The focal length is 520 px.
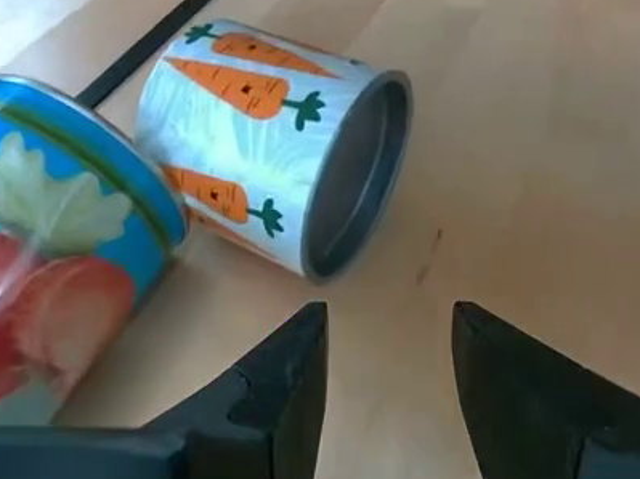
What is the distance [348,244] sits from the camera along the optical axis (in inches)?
6.88

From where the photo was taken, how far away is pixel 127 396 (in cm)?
15.4

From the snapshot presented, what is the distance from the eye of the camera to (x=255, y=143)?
13.0 cm

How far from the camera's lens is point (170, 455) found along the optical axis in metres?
0.036

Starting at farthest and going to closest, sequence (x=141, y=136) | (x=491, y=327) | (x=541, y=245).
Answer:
1. (x=541, y=245)
2. (x=141, y=136)
3. (x=491, y=327)

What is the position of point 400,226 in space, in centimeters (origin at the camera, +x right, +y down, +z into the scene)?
(2.8, -0.5, 18.1)

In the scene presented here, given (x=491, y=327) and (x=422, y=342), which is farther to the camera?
(x=422, y=342)

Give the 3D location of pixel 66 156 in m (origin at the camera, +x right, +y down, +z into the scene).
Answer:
(-0.060, -0.020, 0.125)

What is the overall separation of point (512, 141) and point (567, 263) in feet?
0.187

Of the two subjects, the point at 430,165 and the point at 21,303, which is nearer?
the point at 21,303

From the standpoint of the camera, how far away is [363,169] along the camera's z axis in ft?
0.570

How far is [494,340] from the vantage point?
3.33 inches

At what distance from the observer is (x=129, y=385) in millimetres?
156

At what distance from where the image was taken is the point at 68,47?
0.254m

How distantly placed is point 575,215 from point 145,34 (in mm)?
213

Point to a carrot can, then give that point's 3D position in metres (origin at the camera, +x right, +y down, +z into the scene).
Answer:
(287, 146), at (-0.008, -0.023, 0.128)

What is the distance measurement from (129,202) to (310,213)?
4.6cm

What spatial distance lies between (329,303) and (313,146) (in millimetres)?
59
